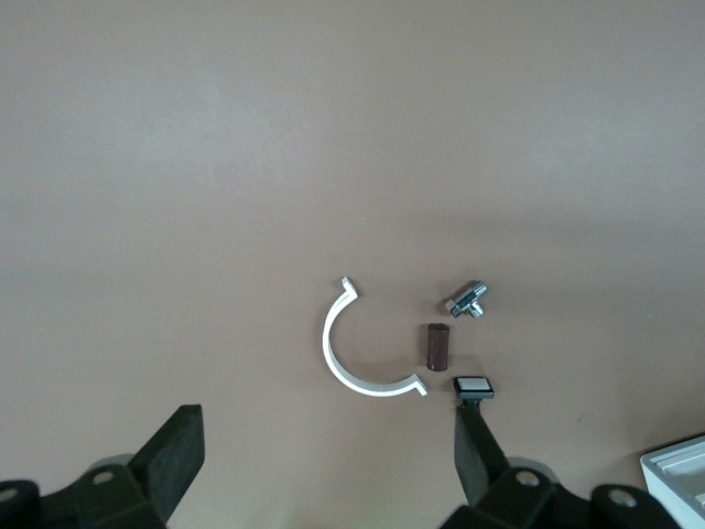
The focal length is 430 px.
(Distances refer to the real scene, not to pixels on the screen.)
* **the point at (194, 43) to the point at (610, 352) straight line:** 69.2 cm.
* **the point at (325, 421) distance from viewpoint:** 62.9 cm.
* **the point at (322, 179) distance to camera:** 55.1 cm.
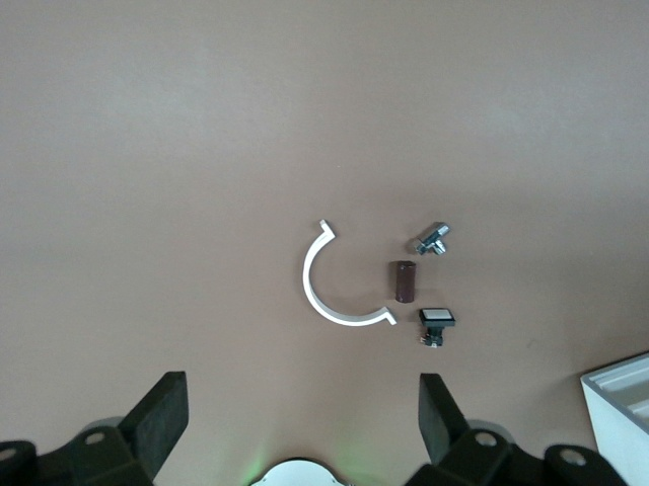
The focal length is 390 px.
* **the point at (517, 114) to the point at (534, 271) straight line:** 24.7 cm.
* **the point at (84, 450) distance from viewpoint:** 10.5 cm.
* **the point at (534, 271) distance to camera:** 62.8 cm.
